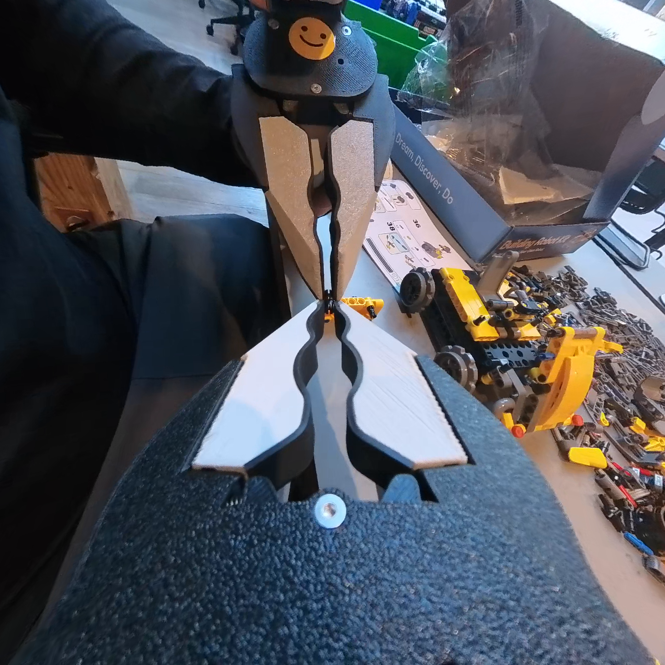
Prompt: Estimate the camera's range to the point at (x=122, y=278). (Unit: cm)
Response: Its depth is about 28.7 cm.

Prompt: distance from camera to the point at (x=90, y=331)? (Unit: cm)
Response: Somewhere near 18.6 cm.

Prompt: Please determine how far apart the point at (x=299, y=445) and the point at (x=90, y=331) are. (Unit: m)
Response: Straight line: 0.195 m.

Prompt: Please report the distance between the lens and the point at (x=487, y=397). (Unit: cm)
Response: It's roughly 23.2 cm from the lens.

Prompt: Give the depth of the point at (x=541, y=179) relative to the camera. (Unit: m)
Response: Close to 0.346 m.

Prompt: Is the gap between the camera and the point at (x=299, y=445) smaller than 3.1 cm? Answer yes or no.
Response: No

